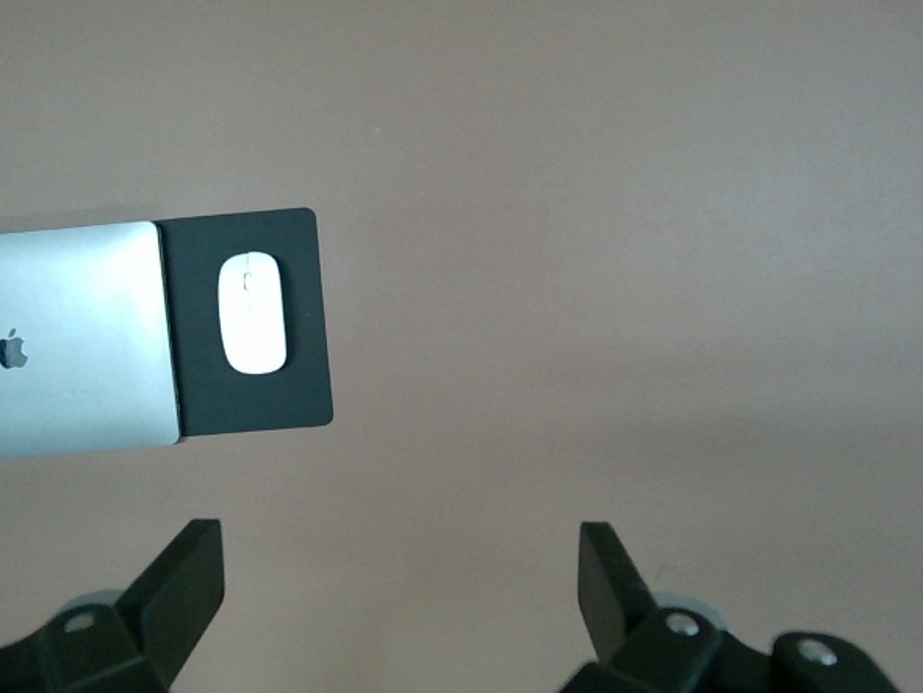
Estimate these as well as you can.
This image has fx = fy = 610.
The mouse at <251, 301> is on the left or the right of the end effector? Left
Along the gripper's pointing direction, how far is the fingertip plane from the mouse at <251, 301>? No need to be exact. 0.40 meters
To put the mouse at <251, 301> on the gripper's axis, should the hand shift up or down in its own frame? Up
